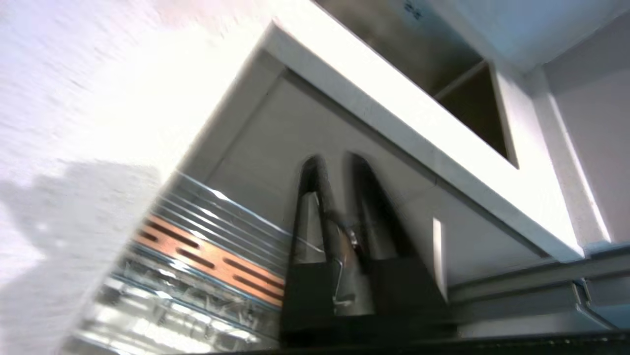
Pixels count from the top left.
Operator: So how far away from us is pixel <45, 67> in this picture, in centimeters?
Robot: It's 25.6 cm away.
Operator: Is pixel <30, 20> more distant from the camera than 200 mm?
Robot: Yes.
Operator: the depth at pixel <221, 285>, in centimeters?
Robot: I'd say 48.5 cm.
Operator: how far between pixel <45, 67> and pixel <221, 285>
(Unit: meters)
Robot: Around 0.347 m, point to point.
